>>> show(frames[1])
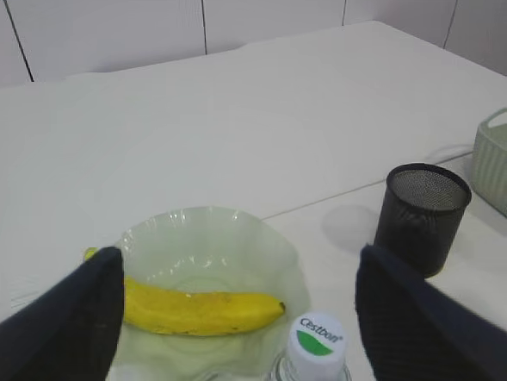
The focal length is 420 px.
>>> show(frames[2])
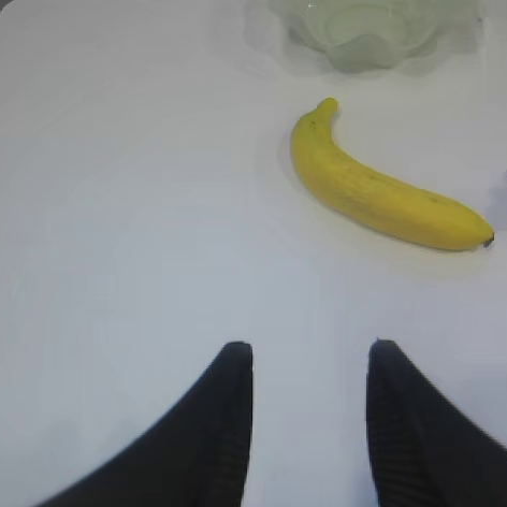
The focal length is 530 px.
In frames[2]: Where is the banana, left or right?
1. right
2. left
1

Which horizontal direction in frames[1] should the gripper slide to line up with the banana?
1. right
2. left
2

